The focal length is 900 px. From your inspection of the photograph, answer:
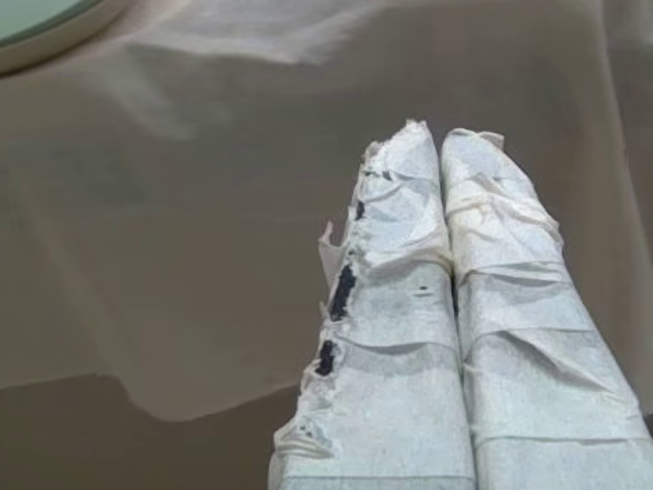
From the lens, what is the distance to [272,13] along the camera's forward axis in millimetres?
479

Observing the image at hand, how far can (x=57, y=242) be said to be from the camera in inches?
19.43

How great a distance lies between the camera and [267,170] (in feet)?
1.566

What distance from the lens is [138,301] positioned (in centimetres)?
52.3

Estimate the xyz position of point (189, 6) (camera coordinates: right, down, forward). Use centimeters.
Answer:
(-7.4, -13.0, 48.4)

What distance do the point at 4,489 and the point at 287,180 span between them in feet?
1.274

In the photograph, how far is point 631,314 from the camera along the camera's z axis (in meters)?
0.534

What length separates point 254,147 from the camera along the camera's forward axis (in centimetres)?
46.9

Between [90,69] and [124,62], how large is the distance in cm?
1.7

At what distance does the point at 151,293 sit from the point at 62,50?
143 mm

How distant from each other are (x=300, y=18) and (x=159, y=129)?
3.73 inches

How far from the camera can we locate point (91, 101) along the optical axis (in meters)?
0.453

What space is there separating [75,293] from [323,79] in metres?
0.190

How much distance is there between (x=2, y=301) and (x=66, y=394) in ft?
0.402

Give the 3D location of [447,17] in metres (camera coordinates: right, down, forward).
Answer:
(0.062, -0.117, 0.455)

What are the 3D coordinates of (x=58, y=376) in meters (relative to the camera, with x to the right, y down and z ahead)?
(-0.168, 0.082, 0.572)

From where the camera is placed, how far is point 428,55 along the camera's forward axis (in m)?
0.458

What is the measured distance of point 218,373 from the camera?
22.08 inches
